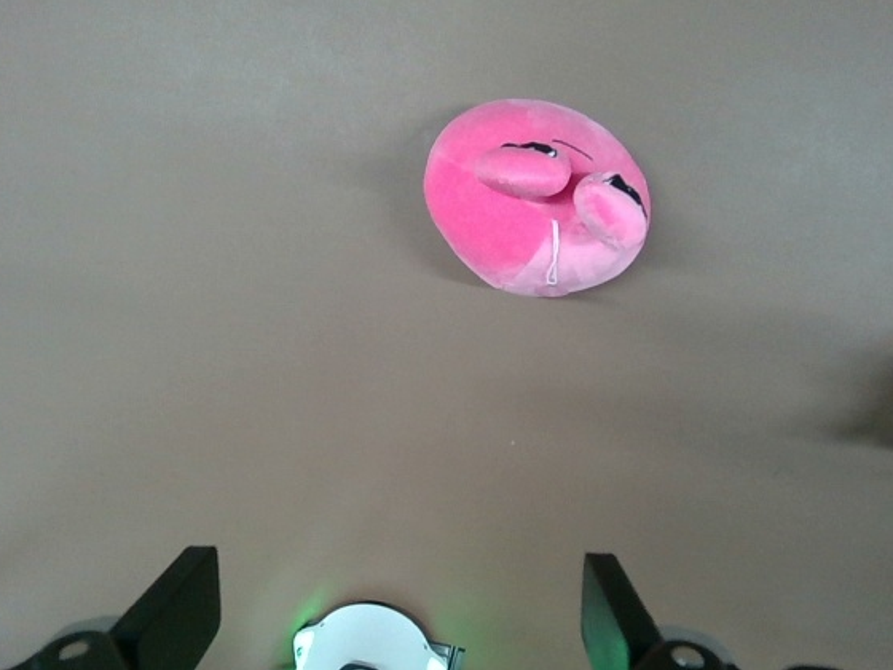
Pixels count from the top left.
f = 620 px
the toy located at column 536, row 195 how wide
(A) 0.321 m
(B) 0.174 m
(B) 0.174 m
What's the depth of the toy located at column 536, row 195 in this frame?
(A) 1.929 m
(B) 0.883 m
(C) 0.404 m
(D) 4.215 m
(C) 0.404 m
